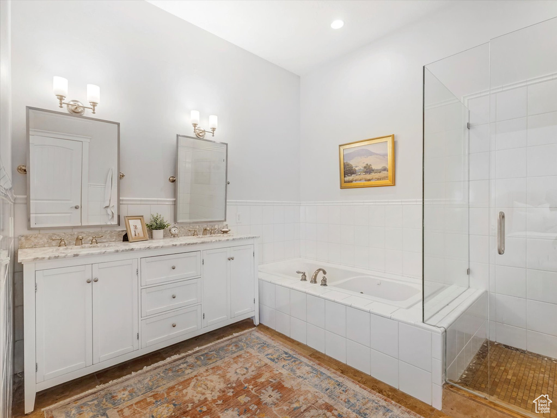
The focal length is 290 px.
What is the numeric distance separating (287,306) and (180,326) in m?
0.89

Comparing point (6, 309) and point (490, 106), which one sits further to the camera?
point (490, 106)

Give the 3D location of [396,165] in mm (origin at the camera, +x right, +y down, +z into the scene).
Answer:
(1182, -438, 2883)

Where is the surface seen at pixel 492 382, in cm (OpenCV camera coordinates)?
(123, 100, 165)

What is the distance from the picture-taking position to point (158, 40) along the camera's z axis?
2572mm

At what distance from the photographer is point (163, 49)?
2.60m

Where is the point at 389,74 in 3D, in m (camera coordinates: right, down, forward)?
(1.14, -1.38, 2.95)

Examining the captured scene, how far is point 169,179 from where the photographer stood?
2607mm

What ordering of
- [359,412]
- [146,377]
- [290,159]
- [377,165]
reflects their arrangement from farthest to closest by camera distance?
[290,159] → [377,165] → [146,377] → [359,412]

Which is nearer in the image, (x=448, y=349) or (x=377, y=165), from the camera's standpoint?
(x=448, y=349)

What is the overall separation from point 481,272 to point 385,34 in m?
2.44

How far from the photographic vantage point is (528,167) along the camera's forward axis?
5.71 ft

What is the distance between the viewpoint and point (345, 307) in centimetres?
208

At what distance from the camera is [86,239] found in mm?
2123

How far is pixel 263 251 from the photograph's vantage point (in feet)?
11.1

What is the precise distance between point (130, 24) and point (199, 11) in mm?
605

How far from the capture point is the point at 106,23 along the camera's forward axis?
2.28 meters

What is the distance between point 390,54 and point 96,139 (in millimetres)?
2829

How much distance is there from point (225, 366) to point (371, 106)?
2.80 m

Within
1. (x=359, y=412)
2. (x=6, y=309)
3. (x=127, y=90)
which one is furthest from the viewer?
(x=127, y=90)

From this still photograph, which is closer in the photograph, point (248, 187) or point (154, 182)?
point (154, 182)

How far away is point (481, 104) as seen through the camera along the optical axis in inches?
79.8

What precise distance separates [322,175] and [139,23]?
238 centimetres
